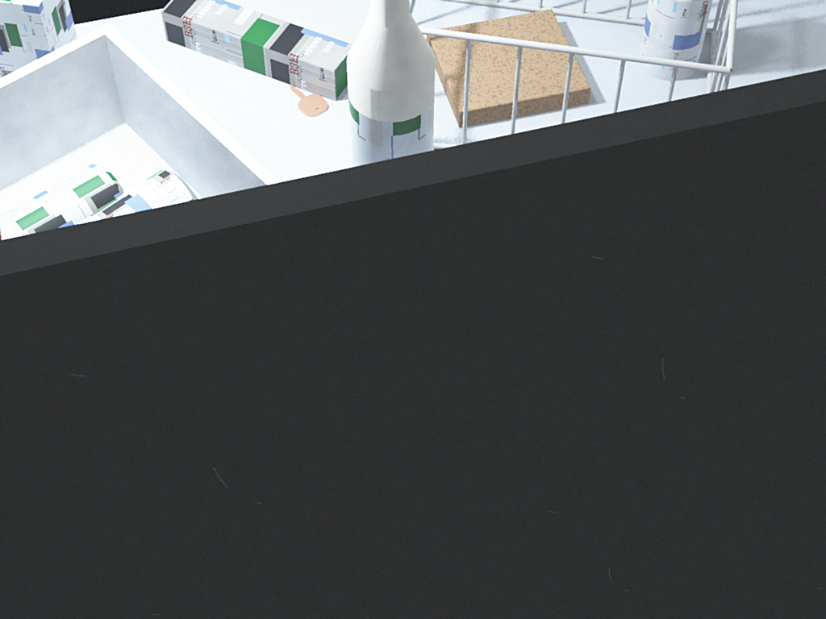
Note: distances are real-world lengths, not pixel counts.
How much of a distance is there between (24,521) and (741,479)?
483 mm

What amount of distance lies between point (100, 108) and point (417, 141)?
1.132 feet

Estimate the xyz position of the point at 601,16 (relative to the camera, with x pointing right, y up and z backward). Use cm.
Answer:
(20.3, 31.6, -149.4)

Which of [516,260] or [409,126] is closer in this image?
[516,260]

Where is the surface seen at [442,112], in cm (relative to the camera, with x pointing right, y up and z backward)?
(3.0, 20.1, -141.3)

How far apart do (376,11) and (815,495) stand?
0.514 metres

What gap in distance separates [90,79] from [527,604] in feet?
2.190

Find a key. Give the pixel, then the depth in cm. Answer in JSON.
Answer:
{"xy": [310, 103], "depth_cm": 141.6}

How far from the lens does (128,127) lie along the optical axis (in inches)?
54.86

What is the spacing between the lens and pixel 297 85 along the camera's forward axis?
56.35 inches

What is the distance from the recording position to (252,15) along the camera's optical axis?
143.9 centimetres

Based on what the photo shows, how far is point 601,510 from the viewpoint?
92.7 cm

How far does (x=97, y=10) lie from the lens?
5.938ft

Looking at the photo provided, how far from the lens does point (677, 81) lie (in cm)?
144.3

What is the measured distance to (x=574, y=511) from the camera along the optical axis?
0.917m

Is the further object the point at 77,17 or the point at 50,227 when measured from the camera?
the point at 77,17

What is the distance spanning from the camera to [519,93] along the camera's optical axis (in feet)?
4.586

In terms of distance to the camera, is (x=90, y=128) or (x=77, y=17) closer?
(x=90, y=128)
